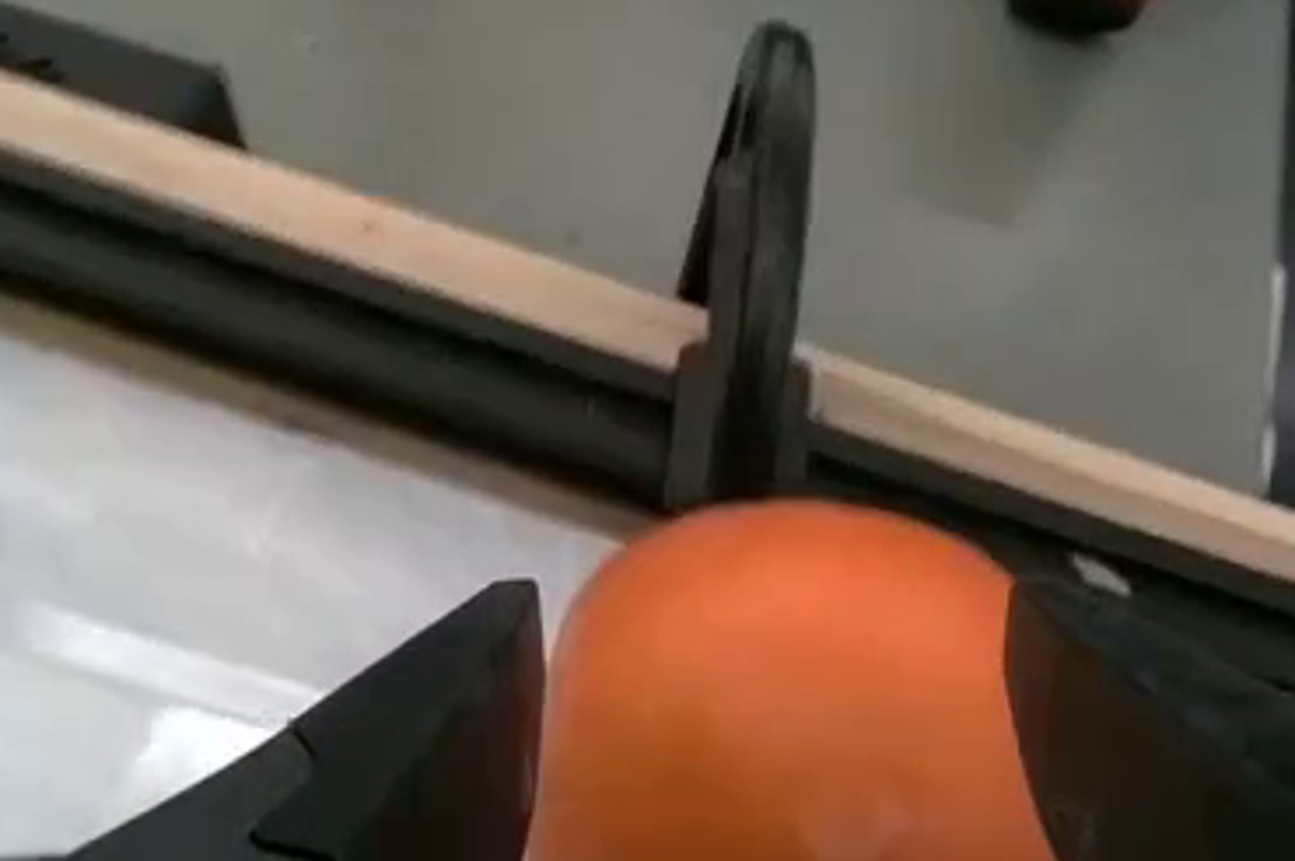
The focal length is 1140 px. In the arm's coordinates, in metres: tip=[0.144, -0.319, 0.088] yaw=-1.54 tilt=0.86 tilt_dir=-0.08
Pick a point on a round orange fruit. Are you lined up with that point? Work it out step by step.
Round orange fruit: at (799, 750)
Going straight down, the gripper lands at: (728, 710)
Gap right in the image ≈ 0.008 m
Gap up in the image ≈ -0.005 m
Image right, in the arm's axes = (cos(yaw), sin(yaw)) = (cos(-1.54), sin(-1.54)) = (0.031, -1.000)
Image up, in the arm's axes = (-sin(yaw), cos(yaw)) = (1.000, 0.031)
Move = gap right · image right + gap up · image up = 0.008 · (0.031, -1.000) + (-0.005) · (1.000, 0.031) = (-0.005, -0.008) m
Goal = tip + move = (0.144, -0.319) + (-0.005, -0.008) = (0.139, -0.327) m
Distance to move = √((-0.005)² + (-0.008)²) = 0.009 m
Lined up (within 0.02 m)? 0.009 < 0.02, so yes
